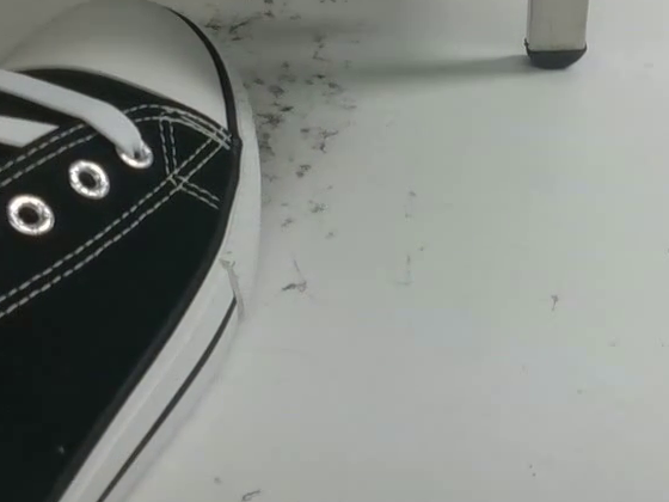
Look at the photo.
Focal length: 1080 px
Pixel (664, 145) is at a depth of 35 centimetres.
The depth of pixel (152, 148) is 28 centimetres.
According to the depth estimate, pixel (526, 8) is 40 centimetres from the camera.
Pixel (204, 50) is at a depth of 33 centimetres.
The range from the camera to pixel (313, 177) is 35 centimetres.
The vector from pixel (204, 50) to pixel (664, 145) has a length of 15 centimetres.
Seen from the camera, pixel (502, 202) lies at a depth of 33 centimetres.
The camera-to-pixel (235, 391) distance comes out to 29 centimetres.
